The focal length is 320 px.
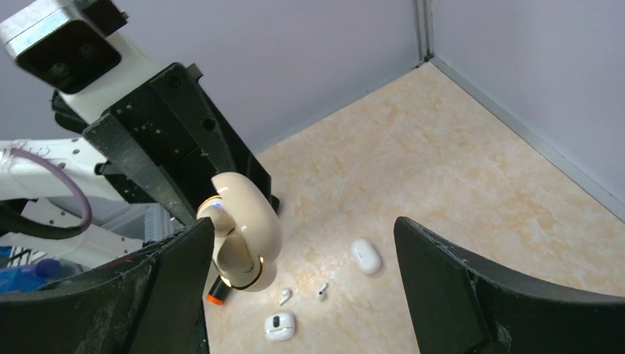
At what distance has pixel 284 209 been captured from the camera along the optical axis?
2.295 ft

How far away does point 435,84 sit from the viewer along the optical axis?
0.752 m

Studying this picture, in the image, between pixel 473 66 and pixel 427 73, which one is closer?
pixel 473 66

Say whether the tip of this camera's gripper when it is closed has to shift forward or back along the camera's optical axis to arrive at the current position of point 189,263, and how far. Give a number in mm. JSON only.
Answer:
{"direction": "back", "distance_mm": 34}

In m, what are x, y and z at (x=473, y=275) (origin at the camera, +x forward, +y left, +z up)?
(0.082, -0.042, -0.025)

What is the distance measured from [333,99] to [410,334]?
599 millimetres

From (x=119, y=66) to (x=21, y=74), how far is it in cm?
57.2

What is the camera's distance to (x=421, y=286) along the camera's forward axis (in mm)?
113

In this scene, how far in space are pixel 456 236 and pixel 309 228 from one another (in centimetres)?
27.7

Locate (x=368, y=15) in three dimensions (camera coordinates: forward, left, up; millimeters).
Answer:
(730, -127, 376)

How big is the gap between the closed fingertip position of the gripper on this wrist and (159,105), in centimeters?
12.7

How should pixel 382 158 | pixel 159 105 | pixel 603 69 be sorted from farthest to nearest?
pixel 382 158 → pixel 603 69 → pixel 159 105

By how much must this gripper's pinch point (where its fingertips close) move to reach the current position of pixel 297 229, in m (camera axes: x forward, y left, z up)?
(0.512, 0.028, -0.084)

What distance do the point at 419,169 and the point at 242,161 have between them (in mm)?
495

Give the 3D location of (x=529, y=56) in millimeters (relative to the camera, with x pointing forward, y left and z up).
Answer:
(533, -367, 208)

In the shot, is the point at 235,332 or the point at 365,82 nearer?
the point at 235,332

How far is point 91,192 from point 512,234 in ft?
1.964

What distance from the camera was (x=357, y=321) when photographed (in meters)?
0.525

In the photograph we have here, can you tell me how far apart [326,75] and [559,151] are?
20.42 inches

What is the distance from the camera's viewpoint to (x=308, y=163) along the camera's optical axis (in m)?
0.748

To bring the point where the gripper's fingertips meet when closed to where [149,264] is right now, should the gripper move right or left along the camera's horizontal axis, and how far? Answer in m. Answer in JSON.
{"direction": "left", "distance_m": 0.042}

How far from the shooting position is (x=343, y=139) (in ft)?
2.471

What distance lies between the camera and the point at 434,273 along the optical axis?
0.101 meters

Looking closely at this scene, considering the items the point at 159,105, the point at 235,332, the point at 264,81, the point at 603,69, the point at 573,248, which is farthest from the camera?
the point at 264,81

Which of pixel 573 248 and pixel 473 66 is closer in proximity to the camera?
pixel 573 248

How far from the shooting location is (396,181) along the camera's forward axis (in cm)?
64.4

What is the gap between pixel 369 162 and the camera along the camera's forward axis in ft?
2.269
